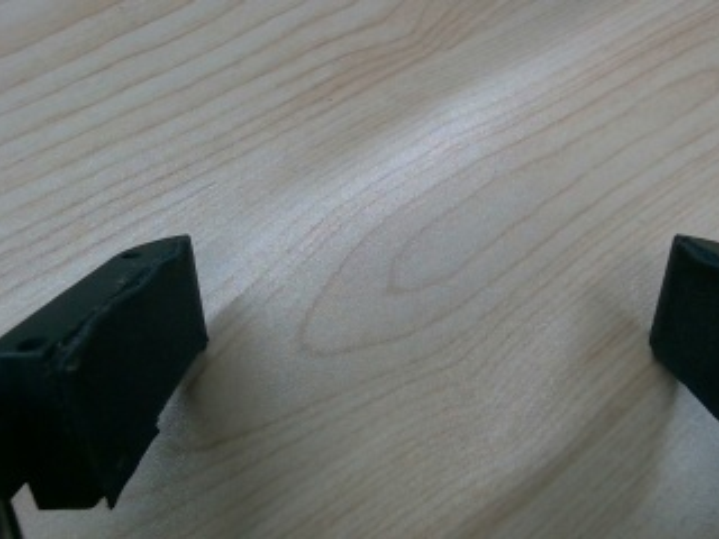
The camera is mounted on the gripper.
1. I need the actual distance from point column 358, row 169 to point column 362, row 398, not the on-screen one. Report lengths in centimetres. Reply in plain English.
The distance of point column 358, row 169 from point column 362, row 398 is about 5.5 centimetres.
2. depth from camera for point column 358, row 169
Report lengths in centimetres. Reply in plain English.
Along the camera's viewing axis, point column 358, row 169 is 12.0 centimetres out.
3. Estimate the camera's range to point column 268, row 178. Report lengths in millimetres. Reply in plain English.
From the lens, point column 268, row 178 is about 121 millimetres away.
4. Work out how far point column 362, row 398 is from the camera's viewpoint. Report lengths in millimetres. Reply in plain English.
The camera is separated from point column 362, row 398 by 102 millimetres.
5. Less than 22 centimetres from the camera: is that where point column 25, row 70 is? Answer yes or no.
Yes.
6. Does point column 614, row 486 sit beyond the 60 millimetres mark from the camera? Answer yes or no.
Yes.
